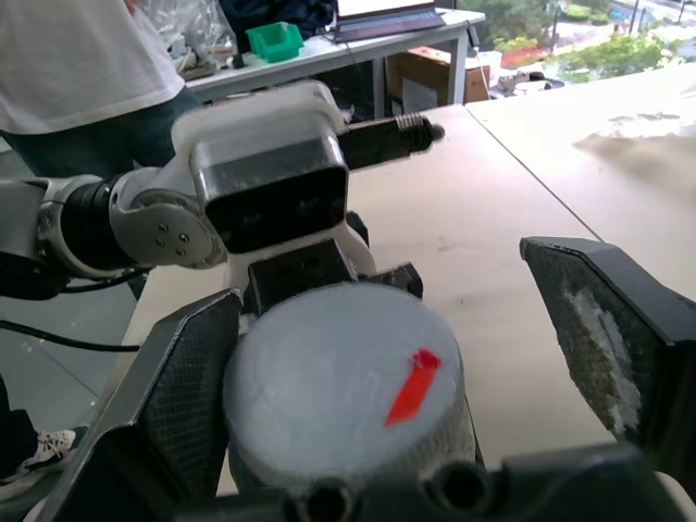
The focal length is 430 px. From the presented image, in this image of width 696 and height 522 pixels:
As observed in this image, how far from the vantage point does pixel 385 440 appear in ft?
0.23

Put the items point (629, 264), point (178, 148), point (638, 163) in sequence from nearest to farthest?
1. point (629, 264)
2. point (178, 148)
3. point (638, 163)

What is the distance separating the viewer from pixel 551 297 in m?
0.09

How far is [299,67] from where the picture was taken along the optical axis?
3.998 feet

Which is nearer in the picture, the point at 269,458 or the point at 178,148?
the point at 269,458

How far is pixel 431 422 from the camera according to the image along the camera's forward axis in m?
0.07

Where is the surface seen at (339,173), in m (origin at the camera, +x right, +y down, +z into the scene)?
(-0.001, -0.023, 0.112)

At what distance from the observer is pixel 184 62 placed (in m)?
1.29

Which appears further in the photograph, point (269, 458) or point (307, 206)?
point (307, 206)

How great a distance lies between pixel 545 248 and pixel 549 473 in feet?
0.18

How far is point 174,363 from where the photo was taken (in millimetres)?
69

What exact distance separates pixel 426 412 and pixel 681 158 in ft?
1.57

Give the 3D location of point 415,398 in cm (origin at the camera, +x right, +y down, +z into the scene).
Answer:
(1.3, 2.5, 7.6)

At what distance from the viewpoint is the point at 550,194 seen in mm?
409

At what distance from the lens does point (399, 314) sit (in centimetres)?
9.1

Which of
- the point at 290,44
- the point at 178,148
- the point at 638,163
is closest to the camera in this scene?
the point at 178,148

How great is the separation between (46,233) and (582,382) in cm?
27.2

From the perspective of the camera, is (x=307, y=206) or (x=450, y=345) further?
(x=307, y=206)

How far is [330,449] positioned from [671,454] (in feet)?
0.17

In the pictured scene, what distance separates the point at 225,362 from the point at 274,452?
0.02 meters

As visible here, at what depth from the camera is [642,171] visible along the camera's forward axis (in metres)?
0.41

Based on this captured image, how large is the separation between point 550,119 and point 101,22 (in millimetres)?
864

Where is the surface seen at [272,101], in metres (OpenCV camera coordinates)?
(-0.018, -0.041, 0.109)
